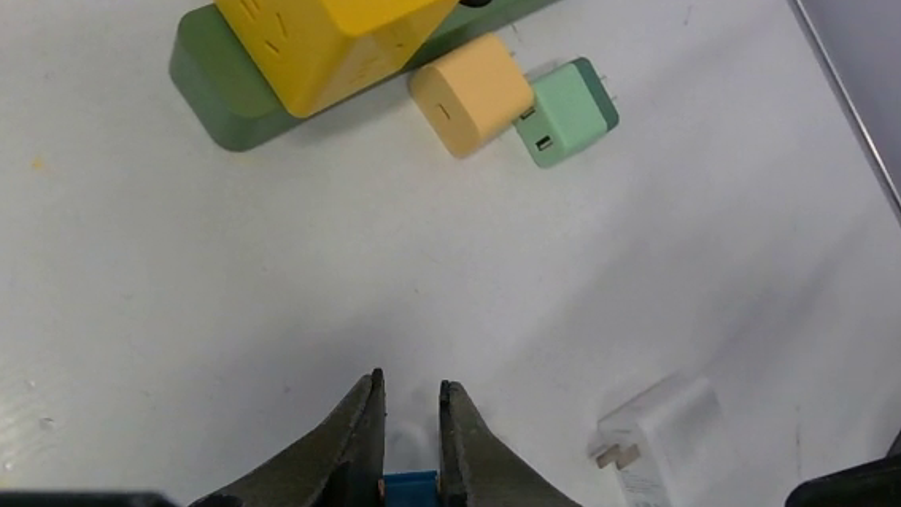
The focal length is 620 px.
the yellow cube seen at [471, 92] grasp width: 4.9 cm.
the green power strip distance from viewpoint: 22.6 cm.
sensor-to-yellow cube seen at [471, 92] distance: 27.9 cm.
